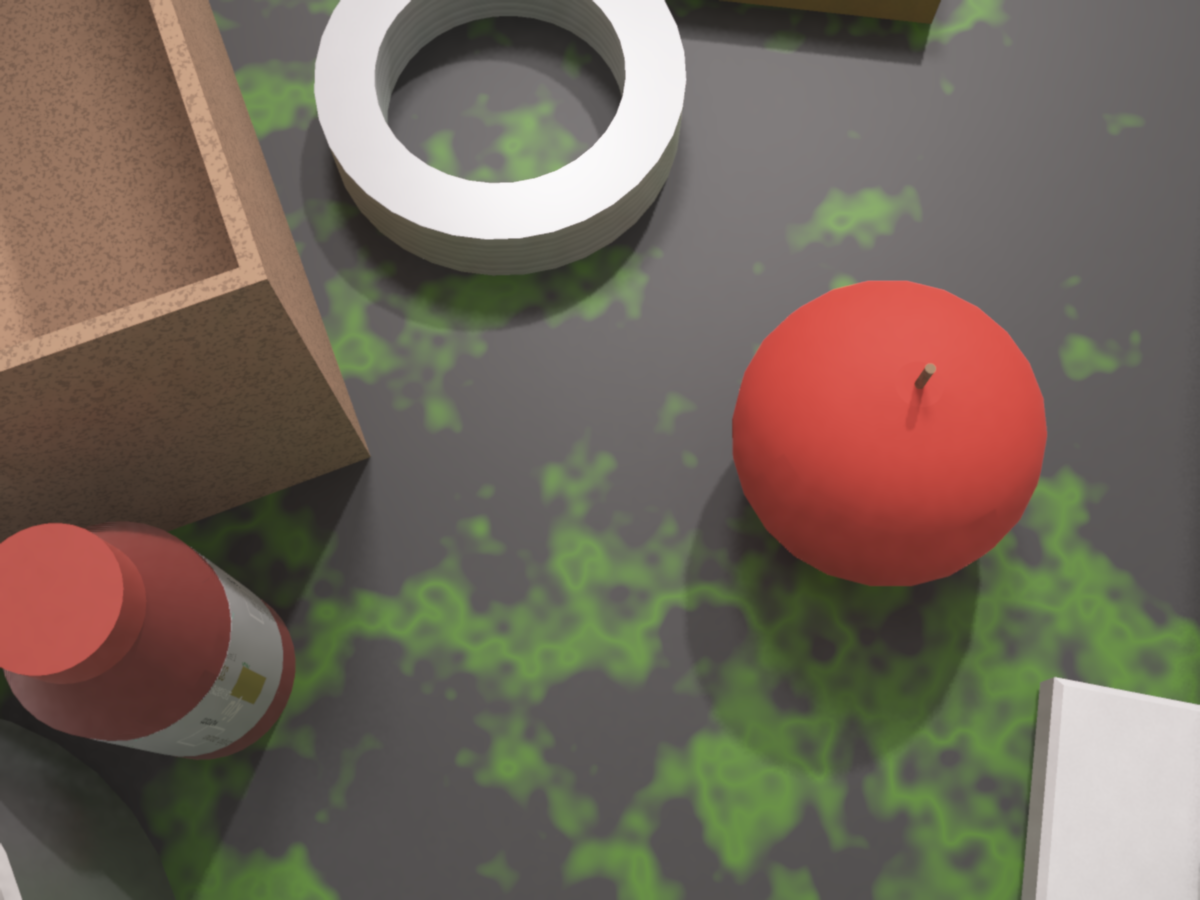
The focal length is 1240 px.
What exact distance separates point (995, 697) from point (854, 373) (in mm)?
110

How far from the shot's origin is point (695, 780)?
1.103 feet

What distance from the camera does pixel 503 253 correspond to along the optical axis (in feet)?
1.21

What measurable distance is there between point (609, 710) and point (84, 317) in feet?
0.64

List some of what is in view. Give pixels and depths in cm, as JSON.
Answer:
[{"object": "bottle", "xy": [139, 641], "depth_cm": 25.5}]

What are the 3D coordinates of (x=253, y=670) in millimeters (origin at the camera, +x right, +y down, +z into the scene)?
(-85, 54, 304)

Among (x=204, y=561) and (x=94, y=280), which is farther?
(x=94, y=280)

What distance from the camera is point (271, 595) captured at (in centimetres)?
35.1

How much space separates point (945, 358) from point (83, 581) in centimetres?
19.6

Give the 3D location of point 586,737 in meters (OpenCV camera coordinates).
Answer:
(-0.004, 0.078, 0.339)

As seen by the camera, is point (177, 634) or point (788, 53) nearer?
point (177, 634)

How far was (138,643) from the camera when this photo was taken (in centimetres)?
25.5

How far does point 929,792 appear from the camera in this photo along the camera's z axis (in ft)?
1.10

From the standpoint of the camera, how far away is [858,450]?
0.957 ft

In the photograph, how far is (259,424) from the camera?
0.31m

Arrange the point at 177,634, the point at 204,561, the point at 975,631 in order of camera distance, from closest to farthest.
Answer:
the point at 177,634 → the point at 204,561 → the point at 975,631

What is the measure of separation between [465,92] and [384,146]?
47mm

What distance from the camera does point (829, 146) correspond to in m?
0.40
